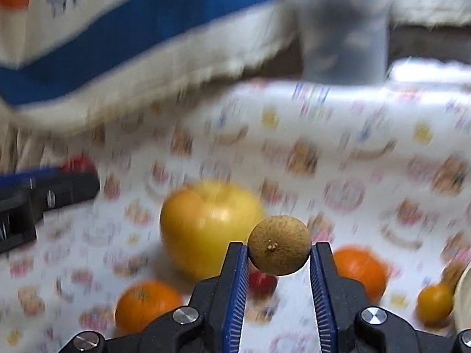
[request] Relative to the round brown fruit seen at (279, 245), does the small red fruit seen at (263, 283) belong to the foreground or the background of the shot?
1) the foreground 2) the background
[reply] 2)
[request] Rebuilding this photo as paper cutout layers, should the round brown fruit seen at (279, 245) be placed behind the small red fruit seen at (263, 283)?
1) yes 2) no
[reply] 2)
